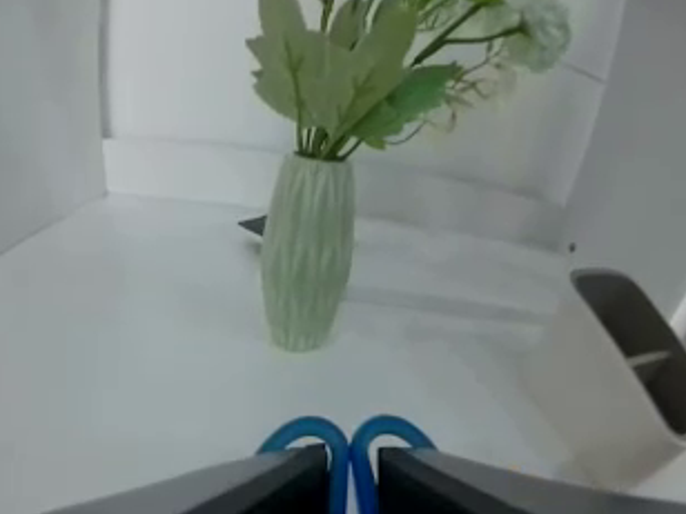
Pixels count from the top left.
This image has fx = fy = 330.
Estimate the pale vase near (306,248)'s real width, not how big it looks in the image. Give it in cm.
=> 5.4
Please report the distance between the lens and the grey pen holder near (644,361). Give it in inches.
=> 6.9
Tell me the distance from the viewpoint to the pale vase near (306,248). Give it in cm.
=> 17.9
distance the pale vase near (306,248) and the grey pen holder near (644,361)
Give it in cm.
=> 22.7
